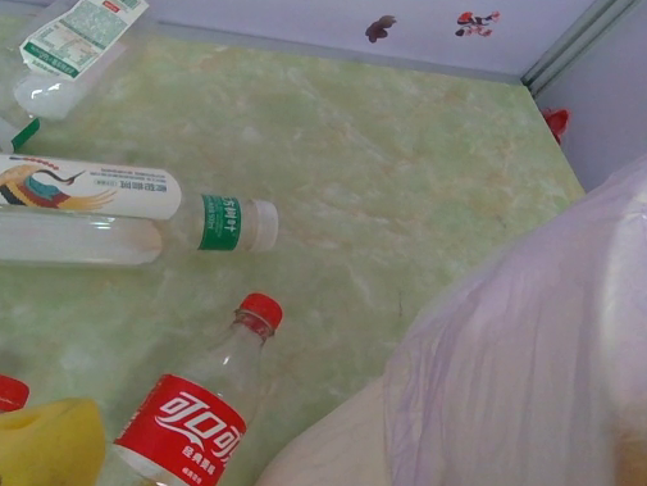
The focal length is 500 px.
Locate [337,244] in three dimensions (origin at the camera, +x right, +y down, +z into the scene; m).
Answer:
(0.013, 0.001, 0.455)

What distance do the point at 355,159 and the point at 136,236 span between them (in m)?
0.244

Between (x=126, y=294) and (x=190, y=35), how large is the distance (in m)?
0.289

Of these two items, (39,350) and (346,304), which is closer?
(39,350)

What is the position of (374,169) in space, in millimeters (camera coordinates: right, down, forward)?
(53, -76, 521)

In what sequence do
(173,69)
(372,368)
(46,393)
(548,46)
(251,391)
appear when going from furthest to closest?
(548,46) → (173,69) → (372,368) → (251,391) → (46,393)

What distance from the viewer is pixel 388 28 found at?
0.614 metres

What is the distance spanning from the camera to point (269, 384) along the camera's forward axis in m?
0.370

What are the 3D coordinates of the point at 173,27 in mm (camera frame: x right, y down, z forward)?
(-152, -218, 507)

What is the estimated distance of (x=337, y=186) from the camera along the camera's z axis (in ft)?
1.601

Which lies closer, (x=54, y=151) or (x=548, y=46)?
(x=54, y=151)

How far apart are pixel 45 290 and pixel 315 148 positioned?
27.3cm

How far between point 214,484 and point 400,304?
23.0 centimetres

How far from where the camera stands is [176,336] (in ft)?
1.174

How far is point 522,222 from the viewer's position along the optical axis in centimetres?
58.2

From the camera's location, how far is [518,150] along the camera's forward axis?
650 mm

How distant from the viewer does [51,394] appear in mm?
310

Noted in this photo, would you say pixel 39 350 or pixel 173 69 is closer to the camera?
pixel 39 350

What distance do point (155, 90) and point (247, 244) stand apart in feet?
0.601

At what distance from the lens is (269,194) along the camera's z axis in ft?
1.477

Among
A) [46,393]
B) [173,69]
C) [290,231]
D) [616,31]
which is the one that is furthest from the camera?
[616,31]

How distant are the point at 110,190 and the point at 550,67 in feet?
2.250

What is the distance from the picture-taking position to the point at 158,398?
0.943 feet
